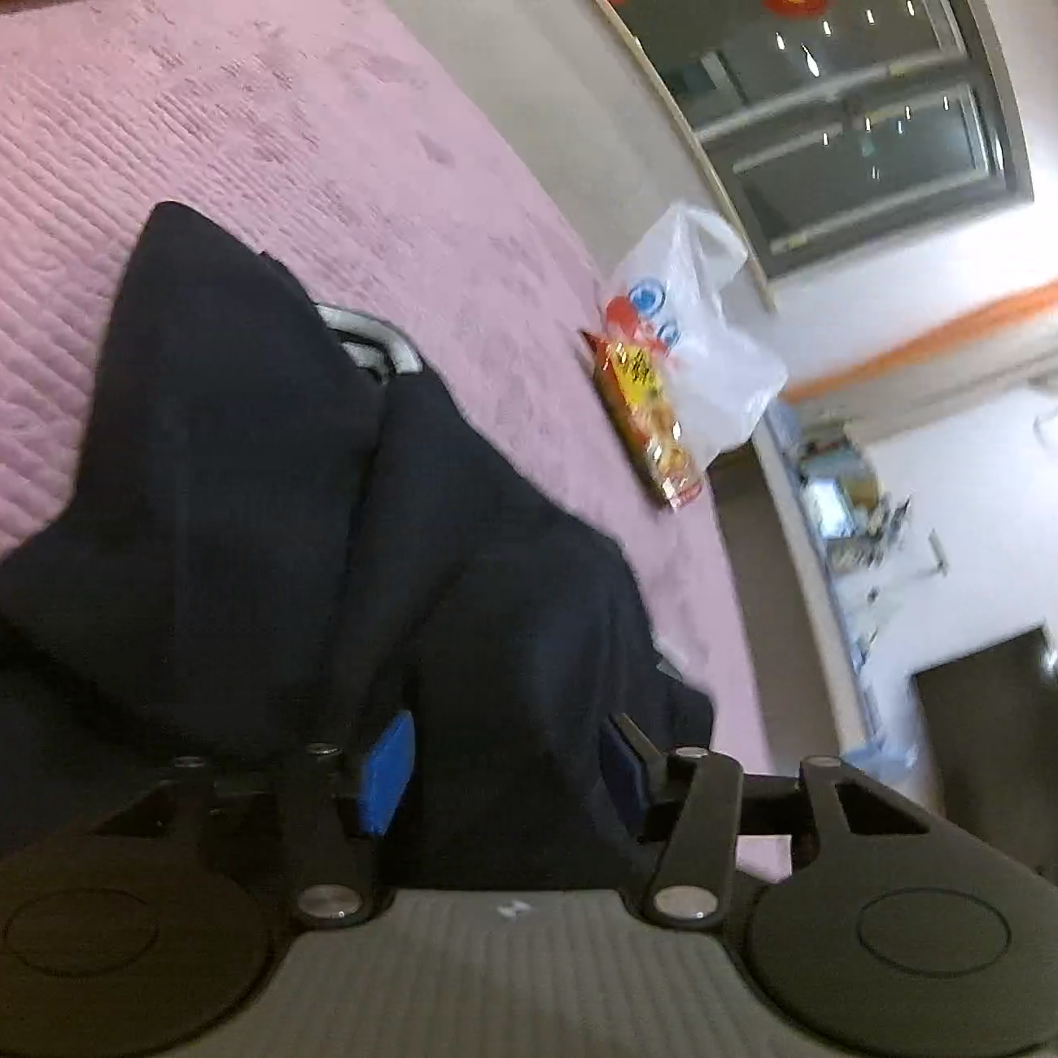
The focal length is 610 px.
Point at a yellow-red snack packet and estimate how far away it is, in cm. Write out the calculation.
Location: (628, 380)
Edges: (613, 338), (678, 507)
Size in the image = sqrt((678 - 613)**2 + (507 - 338)**2) = 181 px
Real size ~ 23.2 cm
Distance = focal length * real size / size in the image = 610 * 23.2 / 181 = 78.2 cm
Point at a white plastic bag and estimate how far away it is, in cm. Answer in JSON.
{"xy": [723, 380], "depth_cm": 96.9}
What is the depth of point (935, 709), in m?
1.65
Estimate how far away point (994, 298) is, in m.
1.68
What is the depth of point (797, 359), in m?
2.13
